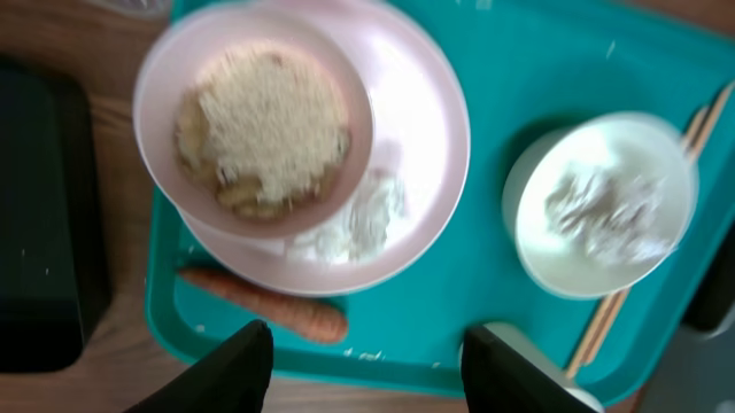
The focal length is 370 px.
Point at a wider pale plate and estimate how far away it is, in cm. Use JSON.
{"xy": [399, 61], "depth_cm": 22.0}
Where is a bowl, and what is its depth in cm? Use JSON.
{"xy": [231, 24], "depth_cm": 18.9}
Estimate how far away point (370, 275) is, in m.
0.260
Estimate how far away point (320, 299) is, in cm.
27.9
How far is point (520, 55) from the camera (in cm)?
24.3
